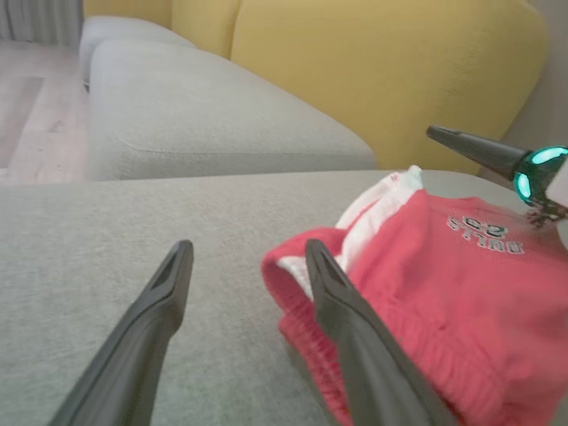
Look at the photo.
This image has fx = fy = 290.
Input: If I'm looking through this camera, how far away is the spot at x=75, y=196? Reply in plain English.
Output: The distance from the camera to the spot at x=75, y=196 comes out to 209 millimetres.
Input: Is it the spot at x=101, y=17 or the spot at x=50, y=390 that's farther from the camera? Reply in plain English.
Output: As for the spot at x=101, y=17 and the spot at x=50, y=390, the farther away is the spot at x=101, y=17.
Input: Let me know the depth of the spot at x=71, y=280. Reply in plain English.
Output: In this image, the depth of the spot at x=71, y=280 is roughly 140 millimetres.
